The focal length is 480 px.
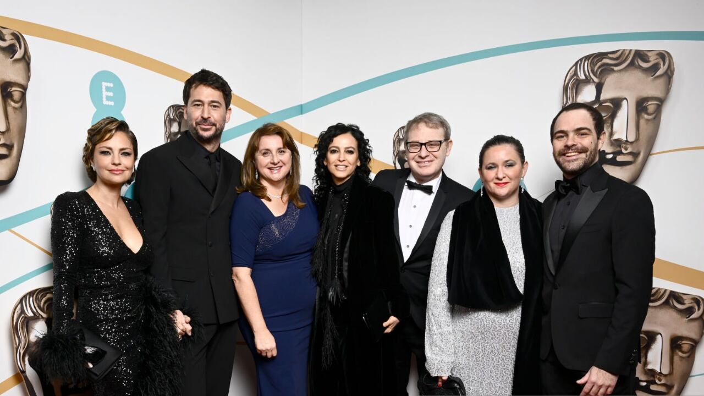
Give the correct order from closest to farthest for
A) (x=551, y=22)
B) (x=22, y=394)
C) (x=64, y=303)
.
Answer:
(x=64, y=303) → (x=22, y=394) → (x=551, y=22)

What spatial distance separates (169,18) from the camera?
3.21 metres

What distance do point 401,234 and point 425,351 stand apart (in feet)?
2.28

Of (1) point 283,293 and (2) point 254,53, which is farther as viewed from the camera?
(2) point 254,53

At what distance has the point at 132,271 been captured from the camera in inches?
87.7

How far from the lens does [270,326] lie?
260 cm

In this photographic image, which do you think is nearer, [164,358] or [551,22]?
[164,358]

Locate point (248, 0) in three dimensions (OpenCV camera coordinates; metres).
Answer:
(-0.83, -1.60, 3.91)

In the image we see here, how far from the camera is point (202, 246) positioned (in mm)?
2545

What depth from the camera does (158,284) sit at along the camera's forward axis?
91.1 inches

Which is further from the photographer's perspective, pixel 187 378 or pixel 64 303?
pixel 187 378

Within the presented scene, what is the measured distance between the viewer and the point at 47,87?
250cm

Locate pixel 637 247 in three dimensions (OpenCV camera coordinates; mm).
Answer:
(1221, 210, 2068)

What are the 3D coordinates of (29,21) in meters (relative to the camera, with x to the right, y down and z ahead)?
(-1.63, -0.89, 2.44)

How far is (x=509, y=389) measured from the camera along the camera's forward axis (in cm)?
226

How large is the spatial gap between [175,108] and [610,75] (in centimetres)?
287

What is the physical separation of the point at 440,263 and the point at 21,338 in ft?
6.88

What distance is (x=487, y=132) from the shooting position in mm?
3578

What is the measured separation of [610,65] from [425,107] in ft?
4.26

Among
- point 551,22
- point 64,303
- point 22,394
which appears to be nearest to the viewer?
point 64,303

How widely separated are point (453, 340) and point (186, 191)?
1.55m

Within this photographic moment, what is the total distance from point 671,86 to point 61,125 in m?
3.60

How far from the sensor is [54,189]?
2537 millimetres
